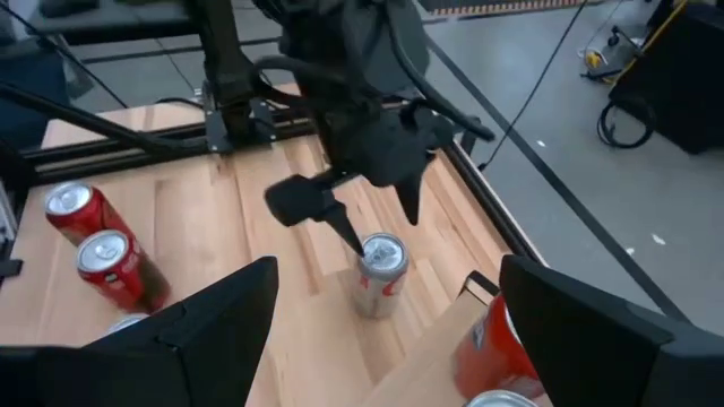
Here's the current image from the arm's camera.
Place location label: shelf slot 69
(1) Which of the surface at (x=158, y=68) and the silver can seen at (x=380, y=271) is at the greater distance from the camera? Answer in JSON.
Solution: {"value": "surface at (x=158, y=68)"}
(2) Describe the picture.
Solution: A black robot arm reaches toward a silver soda can on a wooden table, with red cans on either side and black gripper jaws in the foreground.
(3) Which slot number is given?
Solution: Slot 69.
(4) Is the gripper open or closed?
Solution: The gripper is open.
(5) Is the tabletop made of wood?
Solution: Yes, the tabletop looks like wood.
